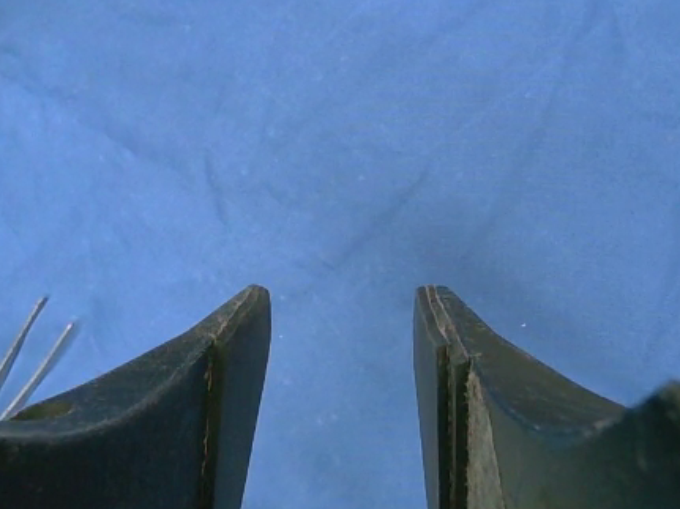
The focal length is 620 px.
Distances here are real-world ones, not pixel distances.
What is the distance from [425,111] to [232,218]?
95mm

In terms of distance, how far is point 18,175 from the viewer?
29.9 cm

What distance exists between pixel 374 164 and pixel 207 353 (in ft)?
0.57

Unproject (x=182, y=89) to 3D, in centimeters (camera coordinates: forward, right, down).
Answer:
(28.0, -7.1, -7.5)

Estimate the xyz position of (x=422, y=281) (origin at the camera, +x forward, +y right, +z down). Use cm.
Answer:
(25.6, 3.4, 1.1)

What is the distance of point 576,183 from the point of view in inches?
9.53

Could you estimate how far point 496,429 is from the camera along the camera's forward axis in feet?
0.23

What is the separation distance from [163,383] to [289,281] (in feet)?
0.60

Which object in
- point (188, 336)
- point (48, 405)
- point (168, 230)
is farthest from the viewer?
point (168, 230)

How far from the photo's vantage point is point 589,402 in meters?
0.08

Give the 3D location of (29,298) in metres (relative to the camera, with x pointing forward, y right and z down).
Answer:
(0.298, -0.145, 0.020)

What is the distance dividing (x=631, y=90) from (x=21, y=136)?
0.27m

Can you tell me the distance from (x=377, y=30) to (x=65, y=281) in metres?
0.18

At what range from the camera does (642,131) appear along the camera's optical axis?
236mm

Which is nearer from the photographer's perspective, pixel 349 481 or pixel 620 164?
pixel 620 164

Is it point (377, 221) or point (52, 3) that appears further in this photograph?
point (52, 3)

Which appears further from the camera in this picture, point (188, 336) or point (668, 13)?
point (668, 13)

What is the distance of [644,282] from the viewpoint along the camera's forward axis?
23.7 centimetres

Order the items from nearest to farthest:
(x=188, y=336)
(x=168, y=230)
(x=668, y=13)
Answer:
(x=188, y=336), (x=668, y=13), (x=168, y=230)

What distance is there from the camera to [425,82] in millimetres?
255

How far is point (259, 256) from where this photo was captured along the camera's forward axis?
0.27m

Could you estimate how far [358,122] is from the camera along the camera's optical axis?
10.31 inches

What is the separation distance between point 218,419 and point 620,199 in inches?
7.66
